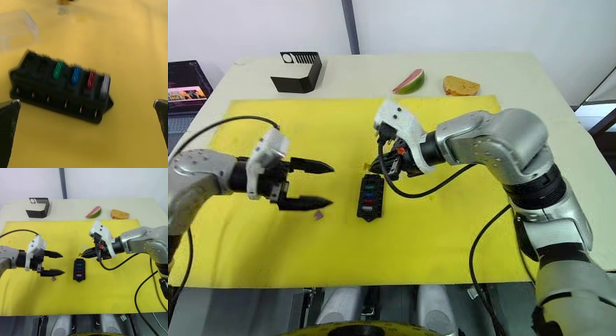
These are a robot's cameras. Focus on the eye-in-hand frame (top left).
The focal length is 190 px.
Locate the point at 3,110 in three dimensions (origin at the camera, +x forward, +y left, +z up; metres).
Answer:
(0.075, 0.033, -0.011)

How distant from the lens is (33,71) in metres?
0.16

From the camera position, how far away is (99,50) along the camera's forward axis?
0.24 meters

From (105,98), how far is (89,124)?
1.27 inches

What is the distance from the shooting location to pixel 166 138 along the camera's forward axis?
91 mm

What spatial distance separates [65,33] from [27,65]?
0.10 metres

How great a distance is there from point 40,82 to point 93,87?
47mm

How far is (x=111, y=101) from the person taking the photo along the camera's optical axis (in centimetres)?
19.4

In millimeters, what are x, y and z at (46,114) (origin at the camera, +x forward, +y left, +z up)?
(172, 35, -29)

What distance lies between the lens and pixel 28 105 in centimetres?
17.3

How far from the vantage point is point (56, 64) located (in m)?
0.17

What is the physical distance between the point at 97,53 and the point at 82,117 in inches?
3.84

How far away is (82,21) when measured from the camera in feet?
0.89

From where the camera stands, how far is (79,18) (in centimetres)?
27.5

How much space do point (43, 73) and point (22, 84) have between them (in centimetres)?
2.0

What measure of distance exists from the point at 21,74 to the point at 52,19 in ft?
0.43

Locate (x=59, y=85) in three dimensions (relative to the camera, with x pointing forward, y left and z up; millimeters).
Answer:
(160, 22, -1)

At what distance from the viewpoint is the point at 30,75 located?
0.16 metres
